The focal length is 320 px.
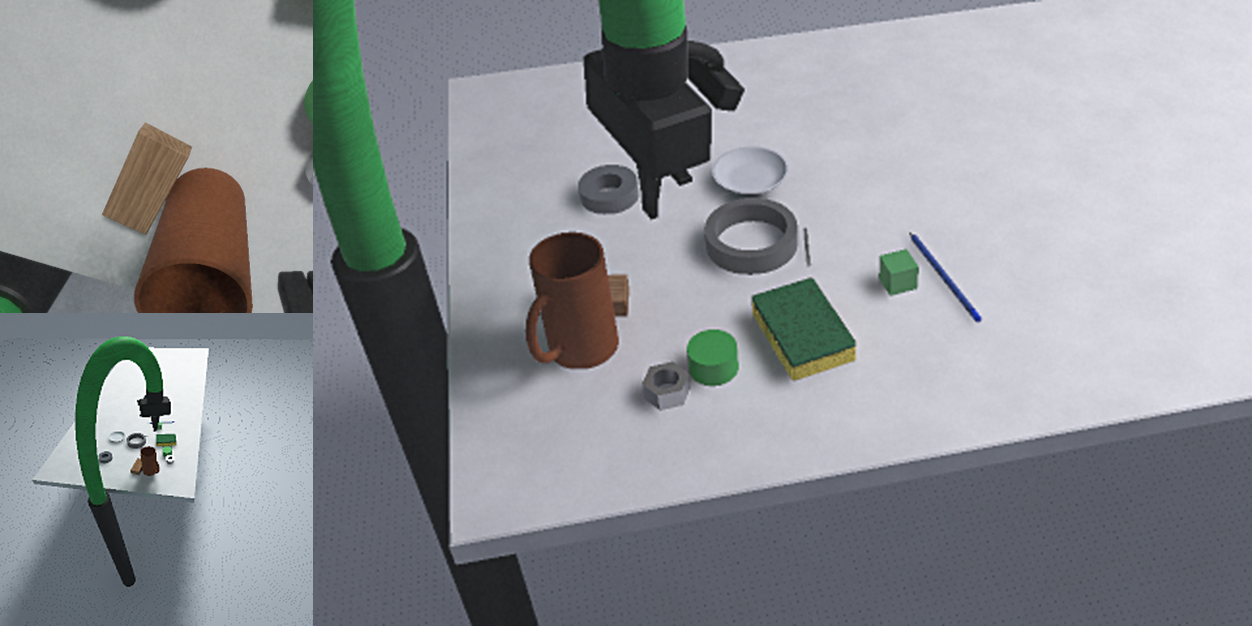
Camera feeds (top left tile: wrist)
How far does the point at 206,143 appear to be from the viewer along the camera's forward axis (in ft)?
0.84

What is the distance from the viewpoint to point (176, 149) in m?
0.24

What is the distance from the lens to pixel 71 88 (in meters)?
0.26

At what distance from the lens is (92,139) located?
0.911 feet

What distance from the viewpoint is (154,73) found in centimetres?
24.6

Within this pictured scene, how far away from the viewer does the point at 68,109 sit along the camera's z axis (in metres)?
0.27
